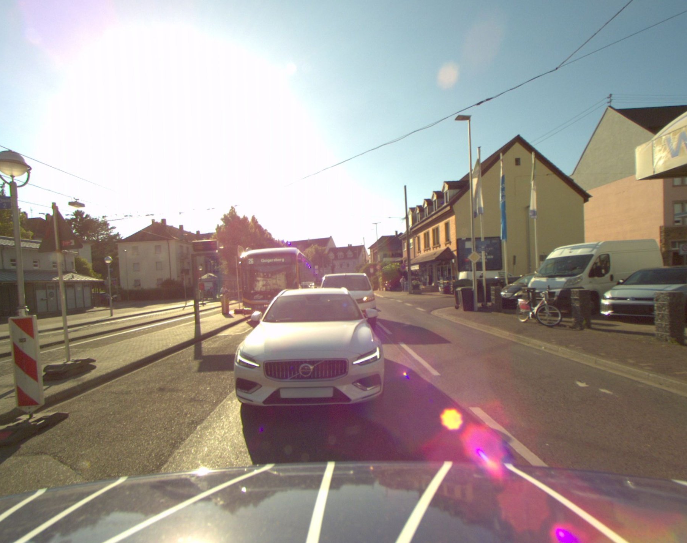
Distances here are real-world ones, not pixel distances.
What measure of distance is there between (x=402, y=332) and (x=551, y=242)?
2550 centimetres

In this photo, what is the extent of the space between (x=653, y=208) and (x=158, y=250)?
215 feet

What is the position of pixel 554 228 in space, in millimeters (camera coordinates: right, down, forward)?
(17968, -3643, 30537)

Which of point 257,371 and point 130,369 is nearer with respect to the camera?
point 257,371

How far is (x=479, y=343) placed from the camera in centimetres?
899

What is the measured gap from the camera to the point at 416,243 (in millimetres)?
44115

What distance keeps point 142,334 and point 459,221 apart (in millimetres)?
25447

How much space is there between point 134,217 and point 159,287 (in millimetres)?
37612

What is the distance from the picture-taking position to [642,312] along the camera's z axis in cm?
918

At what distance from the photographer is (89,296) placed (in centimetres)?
3146

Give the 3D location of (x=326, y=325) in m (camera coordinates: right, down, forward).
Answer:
(-0.33, 0.99, 6.20)

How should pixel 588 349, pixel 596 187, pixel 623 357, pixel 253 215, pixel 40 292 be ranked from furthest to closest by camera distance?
pixel 253 215 > pixel 596 187 > pixel 40 292 > pixel 588 349 > pixel 623 357

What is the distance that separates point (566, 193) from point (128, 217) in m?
32.9

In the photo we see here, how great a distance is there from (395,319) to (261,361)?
11.0 m

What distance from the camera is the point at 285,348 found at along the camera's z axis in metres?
4.10

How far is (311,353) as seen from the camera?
392 centimetres

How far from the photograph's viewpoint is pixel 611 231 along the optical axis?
119ft

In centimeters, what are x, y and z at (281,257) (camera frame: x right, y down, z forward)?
(-272, -58, 1499)

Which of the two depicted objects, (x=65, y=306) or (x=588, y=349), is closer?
(x=588, y=349)

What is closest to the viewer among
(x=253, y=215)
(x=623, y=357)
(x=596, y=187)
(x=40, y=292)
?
(x=623, y=357)

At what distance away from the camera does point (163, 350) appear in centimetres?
855

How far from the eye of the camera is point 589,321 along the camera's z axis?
29.9 ft

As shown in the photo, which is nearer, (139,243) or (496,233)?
(496,233)
